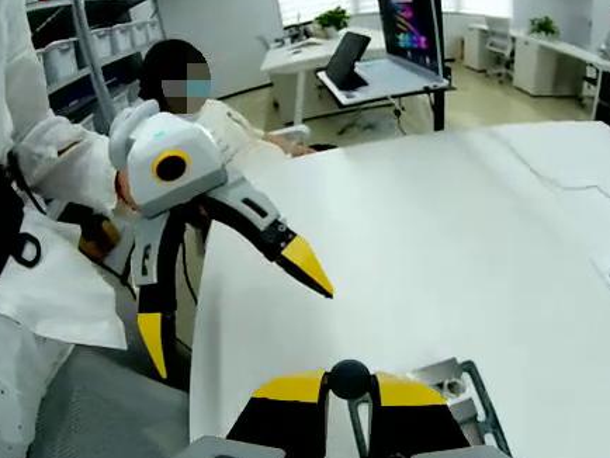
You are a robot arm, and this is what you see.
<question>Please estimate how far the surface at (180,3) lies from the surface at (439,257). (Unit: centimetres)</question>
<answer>456.3 cm</answer>
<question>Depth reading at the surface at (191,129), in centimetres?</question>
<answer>19.0 cm</answer>
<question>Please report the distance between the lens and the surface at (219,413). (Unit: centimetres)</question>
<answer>27.5 cm</answer>
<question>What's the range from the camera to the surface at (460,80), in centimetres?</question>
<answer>297.8 cm</answer>
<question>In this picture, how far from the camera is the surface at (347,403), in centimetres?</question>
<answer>26.1 cm</answer>
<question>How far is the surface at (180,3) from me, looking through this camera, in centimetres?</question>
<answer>300.9 cm</answer>
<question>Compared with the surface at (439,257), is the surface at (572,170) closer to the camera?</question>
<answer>no</answer>
